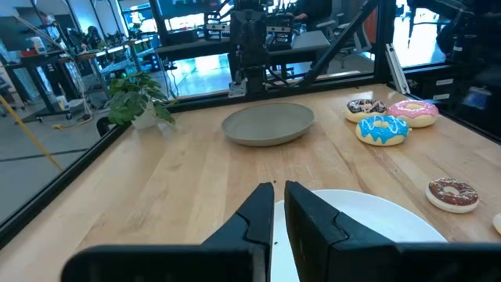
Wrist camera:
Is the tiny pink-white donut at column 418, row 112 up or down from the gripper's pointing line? down
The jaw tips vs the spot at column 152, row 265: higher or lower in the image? higher
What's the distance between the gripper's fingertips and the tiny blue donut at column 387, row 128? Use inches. 14.7 inches
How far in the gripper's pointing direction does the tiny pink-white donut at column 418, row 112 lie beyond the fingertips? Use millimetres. 339 millimetres
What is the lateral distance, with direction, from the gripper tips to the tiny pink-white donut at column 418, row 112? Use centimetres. right 28.1 centimetres
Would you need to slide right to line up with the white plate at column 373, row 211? yes
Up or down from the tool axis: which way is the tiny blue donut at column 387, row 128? down
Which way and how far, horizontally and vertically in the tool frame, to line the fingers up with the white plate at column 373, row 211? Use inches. right 4.9 inches / down 4.4 inches
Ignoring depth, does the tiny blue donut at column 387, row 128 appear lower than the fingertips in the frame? no
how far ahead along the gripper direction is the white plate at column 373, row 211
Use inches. 5.6 inches
